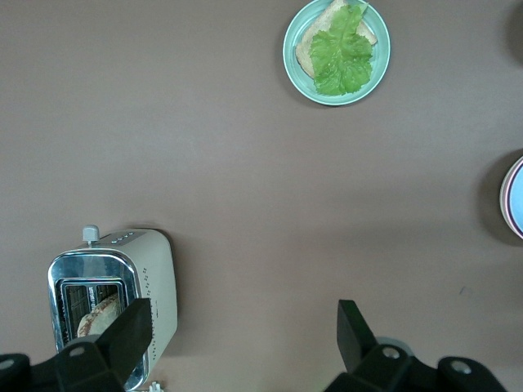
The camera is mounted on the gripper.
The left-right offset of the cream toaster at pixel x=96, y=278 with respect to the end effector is 258 mm to the left.
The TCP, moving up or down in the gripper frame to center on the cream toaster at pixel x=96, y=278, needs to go 93 mm down.
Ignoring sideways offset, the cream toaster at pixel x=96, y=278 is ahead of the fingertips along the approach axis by 332 mm.
